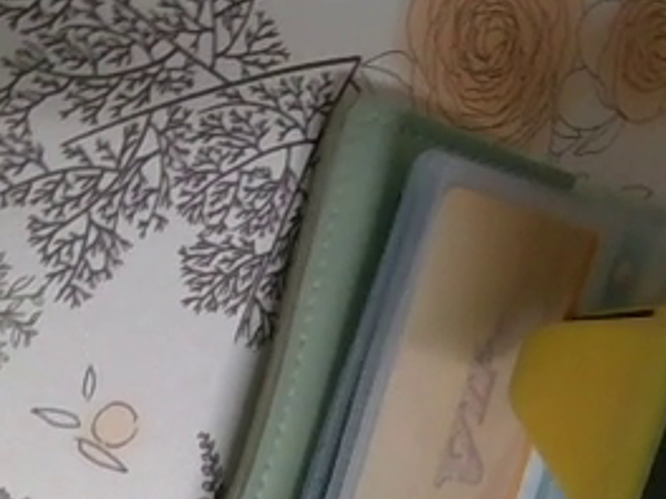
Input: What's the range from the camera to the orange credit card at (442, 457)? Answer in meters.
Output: 0.173 meters, roughly.
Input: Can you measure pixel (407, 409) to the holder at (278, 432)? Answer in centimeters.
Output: About 2.2 centimeters.
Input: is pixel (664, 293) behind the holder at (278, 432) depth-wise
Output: Yes
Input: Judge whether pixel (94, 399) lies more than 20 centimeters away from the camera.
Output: No
